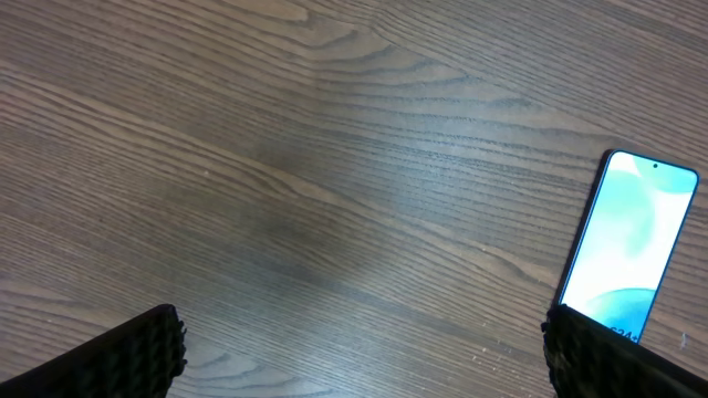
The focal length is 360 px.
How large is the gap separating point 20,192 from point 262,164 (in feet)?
0.65

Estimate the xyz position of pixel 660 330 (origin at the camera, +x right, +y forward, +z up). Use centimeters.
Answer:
(26.2, 30.5, -11.2)

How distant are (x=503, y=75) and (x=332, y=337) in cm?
25.4

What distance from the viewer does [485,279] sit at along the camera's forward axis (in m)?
0.30

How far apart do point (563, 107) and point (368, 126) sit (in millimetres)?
156

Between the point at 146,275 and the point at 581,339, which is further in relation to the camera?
the point at 146,275

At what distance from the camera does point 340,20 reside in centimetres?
27.5

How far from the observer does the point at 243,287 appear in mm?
297

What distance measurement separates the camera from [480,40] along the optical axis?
10.93 inches

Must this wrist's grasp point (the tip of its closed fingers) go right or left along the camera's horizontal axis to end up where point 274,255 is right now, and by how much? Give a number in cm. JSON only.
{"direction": "left", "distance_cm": 6.4}

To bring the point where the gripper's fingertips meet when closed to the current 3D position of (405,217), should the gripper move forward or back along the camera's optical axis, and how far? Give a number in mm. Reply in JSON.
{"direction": "forward", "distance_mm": 197}

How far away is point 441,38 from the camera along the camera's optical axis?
27.7cm

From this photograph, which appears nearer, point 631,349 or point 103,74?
point 631,349

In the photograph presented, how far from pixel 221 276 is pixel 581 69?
0.33 meters

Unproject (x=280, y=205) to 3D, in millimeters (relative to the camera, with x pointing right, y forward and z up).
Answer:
(-60, 290, -4)

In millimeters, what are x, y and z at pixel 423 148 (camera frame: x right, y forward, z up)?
(54, 286, 41)

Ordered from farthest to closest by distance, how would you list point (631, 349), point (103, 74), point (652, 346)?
point (652, 346) → point (103, 74) → point (631, 349)

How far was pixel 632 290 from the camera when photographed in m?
0.29

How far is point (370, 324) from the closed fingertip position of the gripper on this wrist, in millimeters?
219

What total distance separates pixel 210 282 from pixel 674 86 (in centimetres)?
40.6

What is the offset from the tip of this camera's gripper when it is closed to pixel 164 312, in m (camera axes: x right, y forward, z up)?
(-0.046, -0.007, 0.006)

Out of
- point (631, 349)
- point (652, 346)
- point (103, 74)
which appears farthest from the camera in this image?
point (652, 346)

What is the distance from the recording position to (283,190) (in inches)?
11.37

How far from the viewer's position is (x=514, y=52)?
0.28 m

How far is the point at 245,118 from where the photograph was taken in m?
0.28

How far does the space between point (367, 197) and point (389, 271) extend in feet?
0.21

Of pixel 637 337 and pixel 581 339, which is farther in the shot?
pixel 637 337
